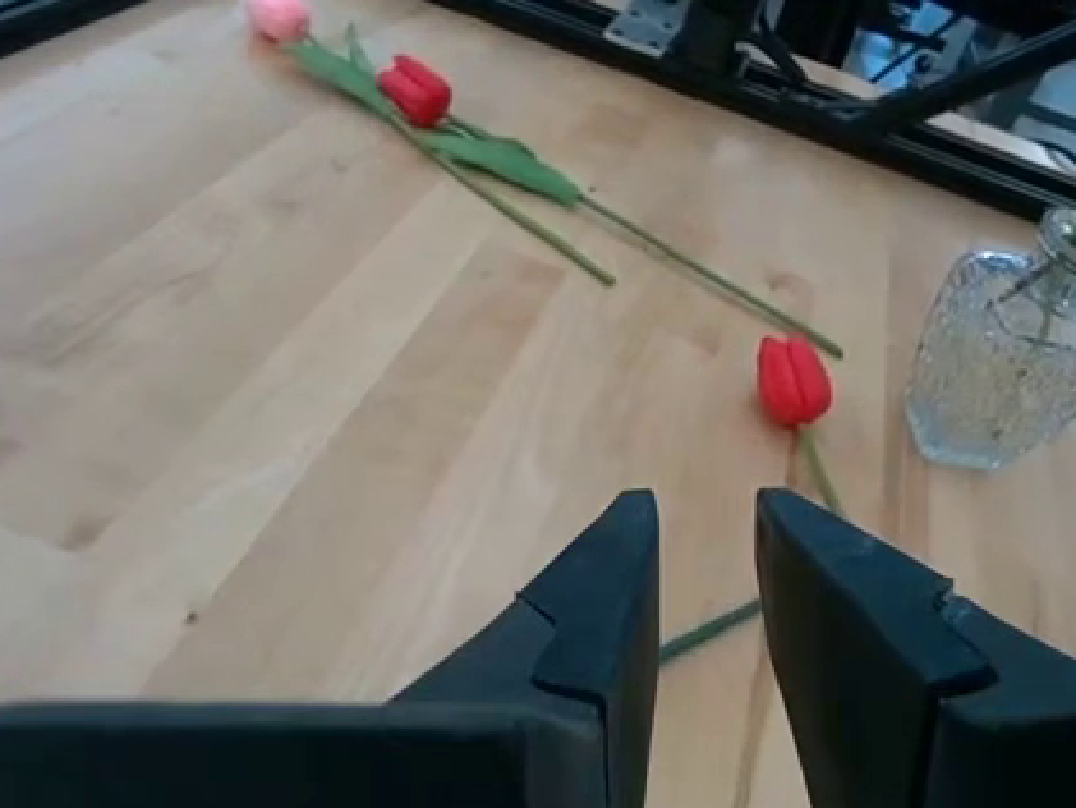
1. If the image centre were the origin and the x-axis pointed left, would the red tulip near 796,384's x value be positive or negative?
Negative
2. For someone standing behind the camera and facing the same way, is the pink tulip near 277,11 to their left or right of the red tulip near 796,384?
Left
